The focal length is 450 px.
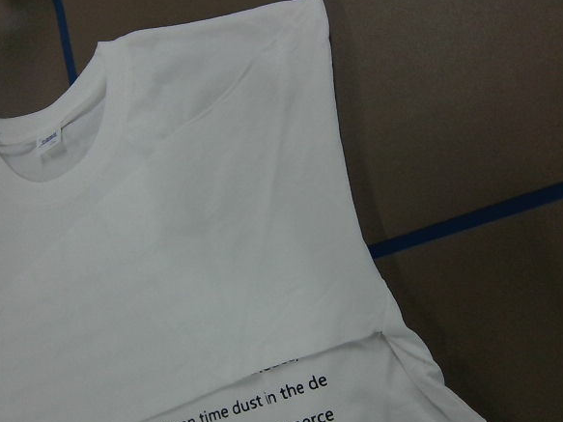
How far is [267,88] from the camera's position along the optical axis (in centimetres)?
34.8

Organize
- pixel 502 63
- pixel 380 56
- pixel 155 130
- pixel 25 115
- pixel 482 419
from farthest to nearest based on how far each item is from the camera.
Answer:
pixel 25 115, pixel 155 130, pixel 380 56, pixel 502 63, pixel 482 419

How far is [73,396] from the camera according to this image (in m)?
0.379

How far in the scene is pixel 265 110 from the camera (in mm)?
347

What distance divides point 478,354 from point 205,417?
7.87 inches

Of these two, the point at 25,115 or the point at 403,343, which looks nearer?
the point at 403,343

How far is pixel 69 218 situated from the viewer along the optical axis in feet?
1.325

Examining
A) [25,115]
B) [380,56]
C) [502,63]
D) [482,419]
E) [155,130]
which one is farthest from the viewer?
[25,115]

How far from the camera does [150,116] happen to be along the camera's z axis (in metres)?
0.386

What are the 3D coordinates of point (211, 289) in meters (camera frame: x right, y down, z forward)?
(-0.054, 0.060, 0.346)

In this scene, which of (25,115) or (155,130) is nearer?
(155,130)

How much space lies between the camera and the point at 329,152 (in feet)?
1.066

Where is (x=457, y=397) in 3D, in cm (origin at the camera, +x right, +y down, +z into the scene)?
(10.8, 11.5, 27.6)

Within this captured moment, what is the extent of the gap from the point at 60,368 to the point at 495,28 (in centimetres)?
43.4

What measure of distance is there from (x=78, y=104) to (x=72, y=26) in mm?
83

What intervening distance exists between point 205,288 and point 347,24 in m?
0.230

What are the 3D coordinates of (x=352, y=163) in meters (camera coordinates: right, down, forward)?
(0.052, -0.034, 0.323)

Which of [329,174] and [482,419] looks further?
[329,174]

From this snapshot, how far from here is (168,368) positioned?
0.351 m

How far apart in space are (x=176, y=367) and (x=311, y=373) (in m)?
0.109

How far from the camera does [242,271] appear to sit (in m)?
0.339

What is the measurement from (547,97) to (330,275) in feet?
0.601

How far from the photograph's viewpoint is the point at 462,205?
295mm
